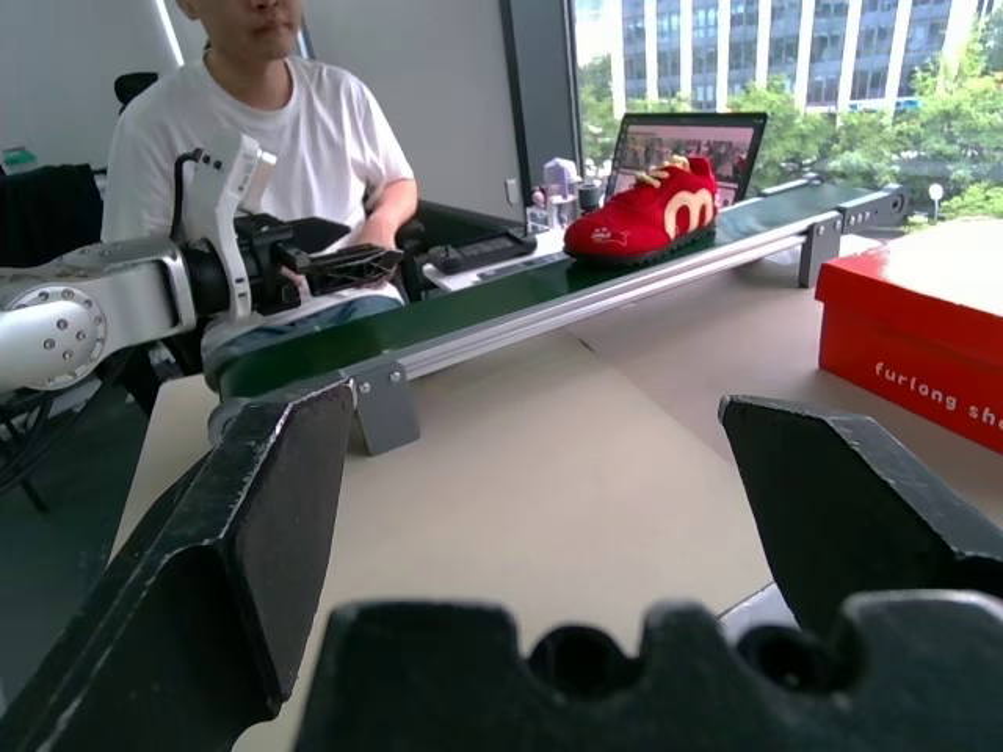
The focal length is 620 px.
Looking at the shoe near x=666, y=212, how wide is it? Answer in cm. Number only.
6.7
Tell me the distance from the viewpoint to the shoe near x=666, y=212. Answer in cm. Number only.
54.4
